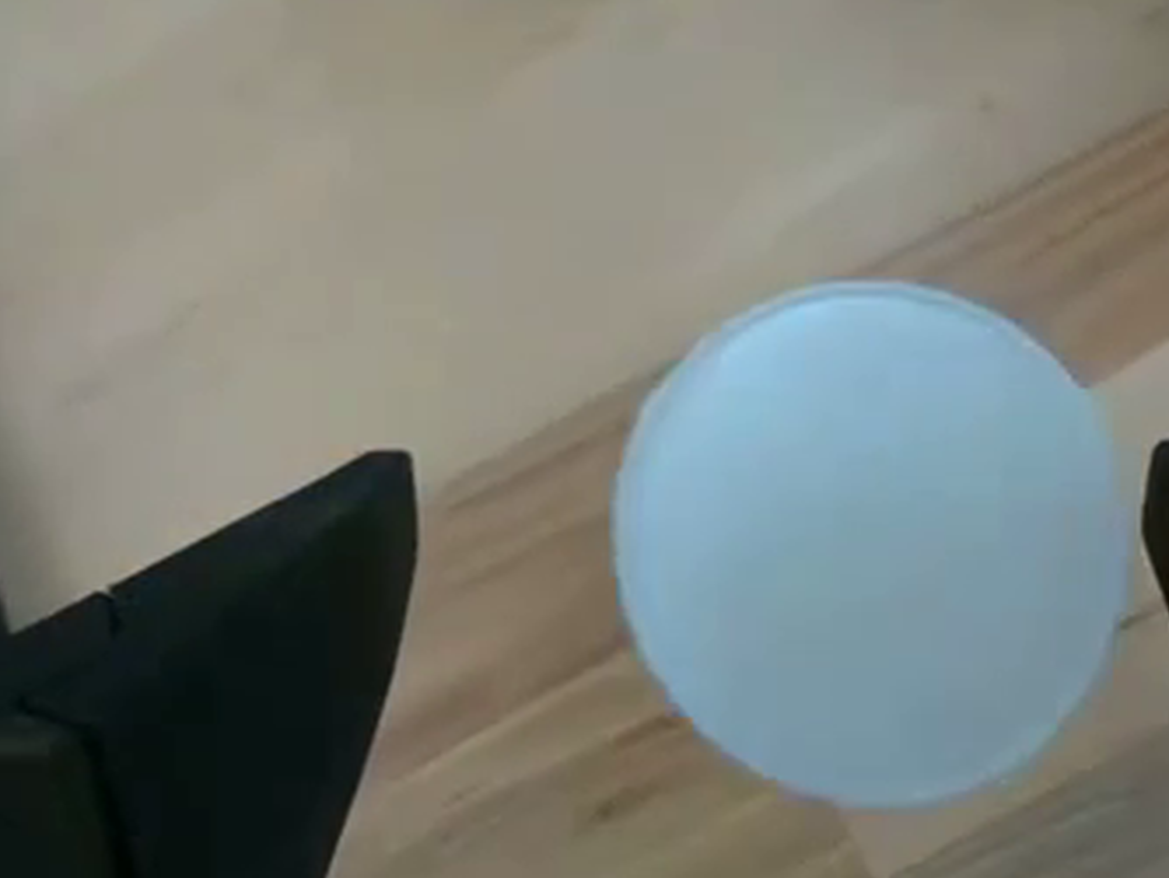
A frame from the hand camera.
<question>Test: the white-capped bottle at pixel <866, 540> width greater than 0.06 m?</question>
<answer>No</answer>
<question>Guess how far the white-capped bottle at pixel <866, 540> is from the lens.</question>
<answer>~10.1 cm</answer>
